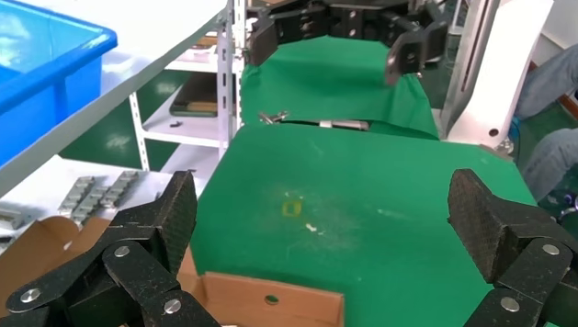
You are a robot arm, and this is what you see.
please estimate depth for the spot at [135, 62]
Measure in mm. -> 465mm or so.
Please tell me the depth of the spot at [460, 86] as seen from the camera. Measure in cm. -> 213.5cm.
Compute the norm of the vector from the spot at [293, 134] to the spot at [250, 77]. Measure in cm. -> Roughly 67.9cm.
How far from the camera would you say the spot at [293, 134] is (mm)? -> Somewhere near 933mm.
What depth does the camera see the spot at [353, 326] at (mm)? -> 539mm, roughly.
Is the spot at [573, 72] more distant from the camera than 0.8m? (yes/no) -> Yes.
